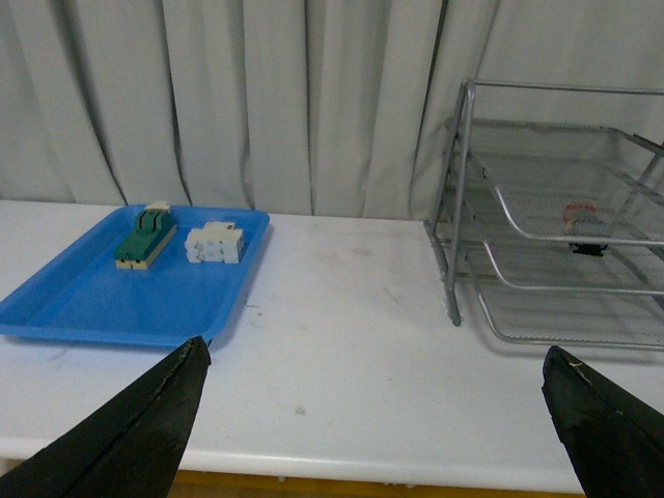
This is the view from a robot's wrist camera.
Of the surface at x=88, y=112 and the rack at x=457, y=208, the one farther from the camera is the surface at x=88, y=112.
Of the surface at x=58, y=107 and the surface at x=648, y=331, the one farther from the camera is the surface at x=58, y=107.
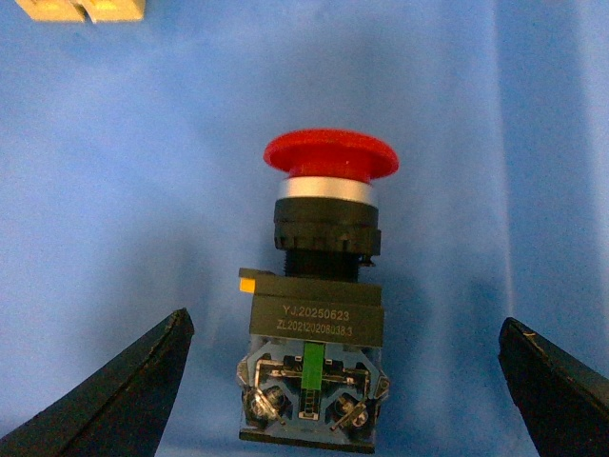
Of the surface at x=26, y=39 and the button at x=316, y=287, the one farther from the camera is the surface at x=26, y=39.
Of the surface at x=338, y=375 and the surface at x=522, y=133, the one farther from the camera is the surface at x=522, y=133.
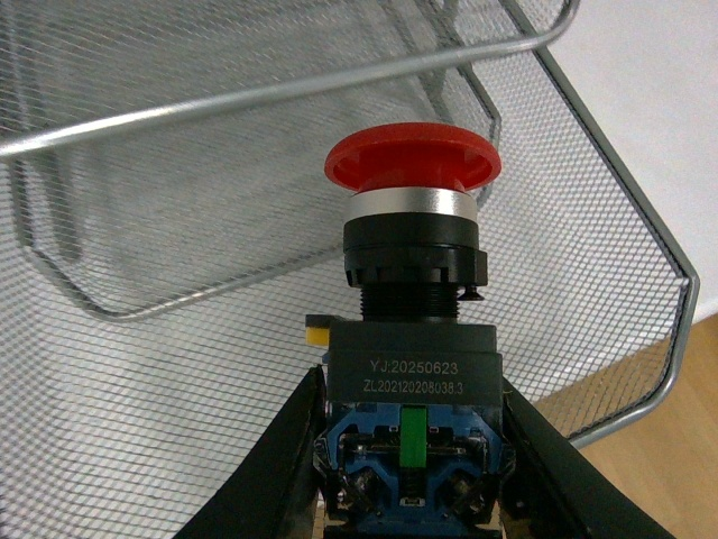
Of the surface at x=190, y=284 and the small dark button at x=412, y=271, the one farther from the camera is the surface at x=190, y=284.
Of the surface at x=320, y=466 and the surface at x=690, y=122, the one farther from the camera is the surface at x=690, y=122.
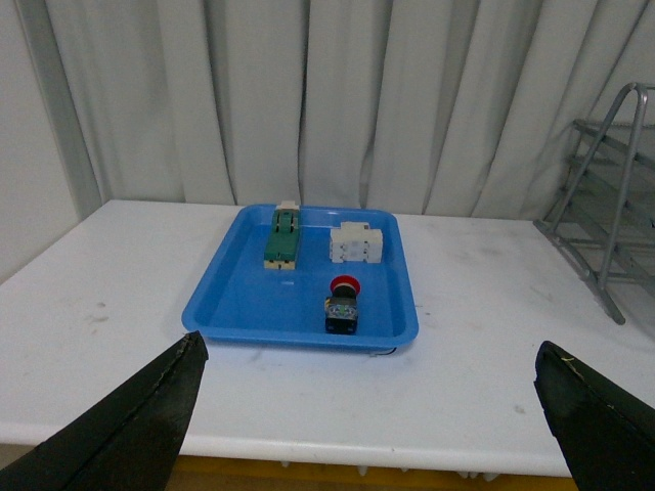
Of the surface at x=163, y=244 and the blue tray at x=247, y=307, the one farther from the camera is the surface at x=163, y=244.
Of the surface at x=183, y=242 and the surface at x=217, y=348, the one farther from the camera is the surface at x=183, y=242.
